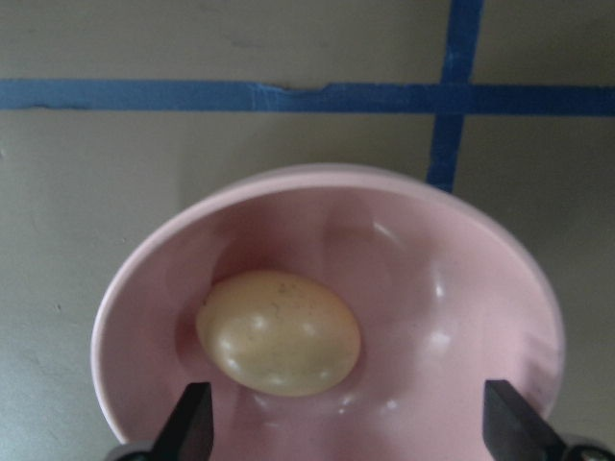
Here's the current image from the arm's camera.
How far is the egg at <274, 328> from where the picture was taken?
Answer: approx. 14.7 centimetres
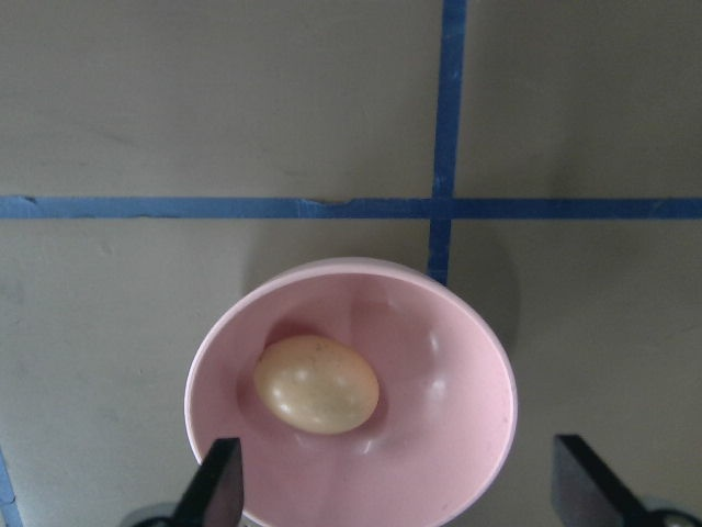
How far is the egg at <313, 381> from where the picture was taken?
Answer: approx. 22.2 centimetres
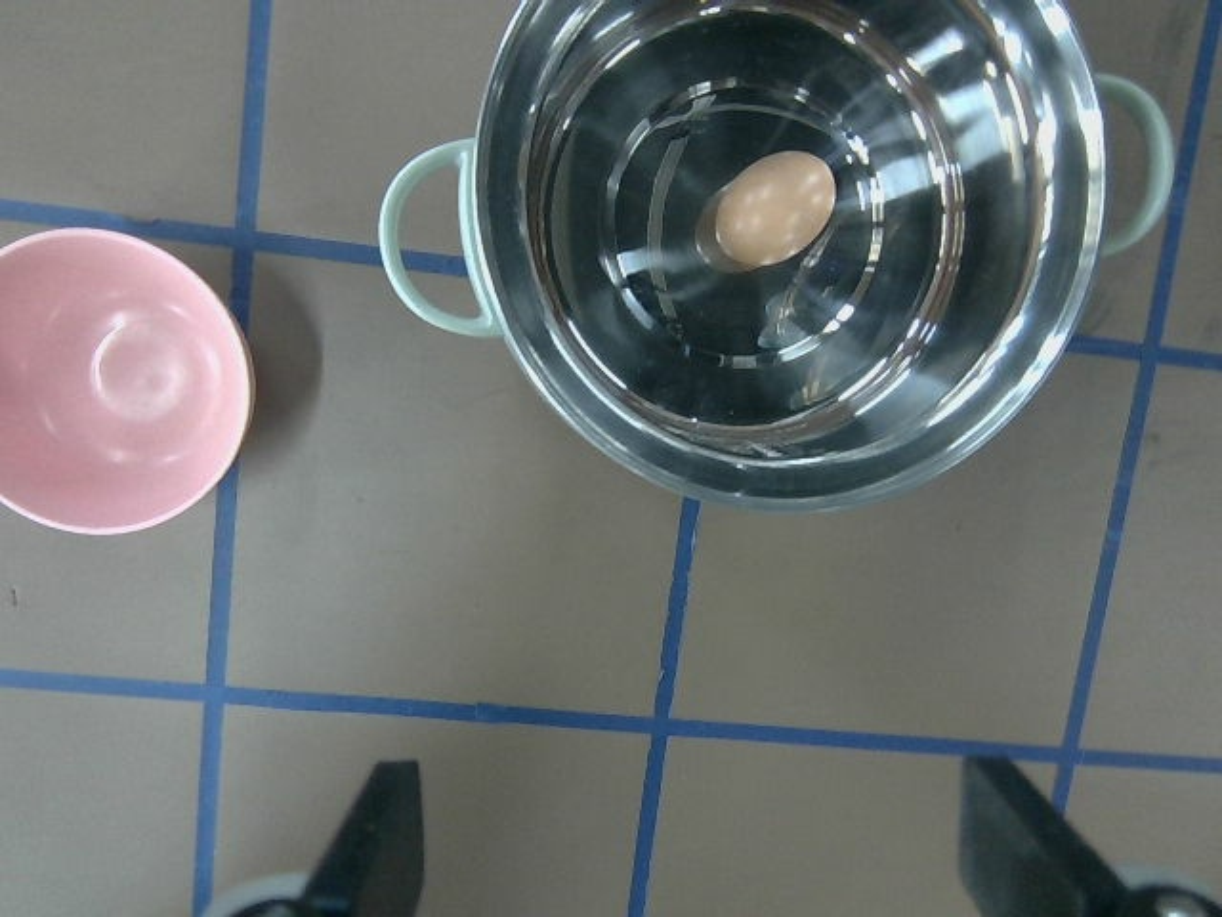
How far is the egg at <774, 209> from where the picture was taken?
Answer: approx. 37.3 centimetres
